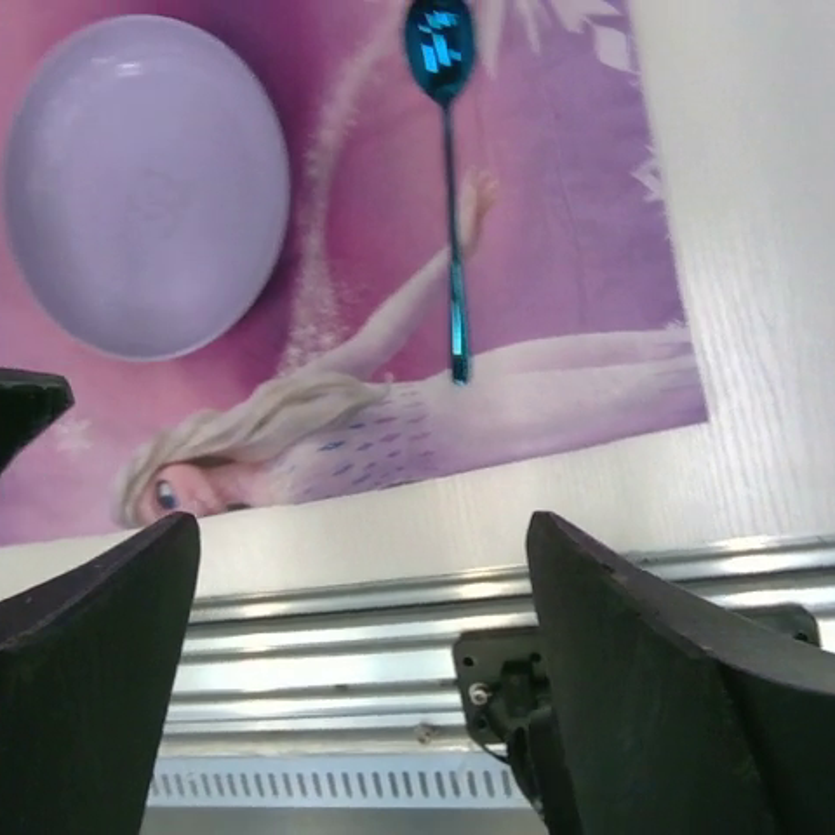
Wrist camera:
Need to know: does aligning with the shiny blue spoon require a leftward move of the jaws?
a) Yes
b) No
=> b)
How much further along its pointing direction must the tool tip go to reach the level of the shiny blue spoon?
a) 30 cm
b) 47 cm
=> a)
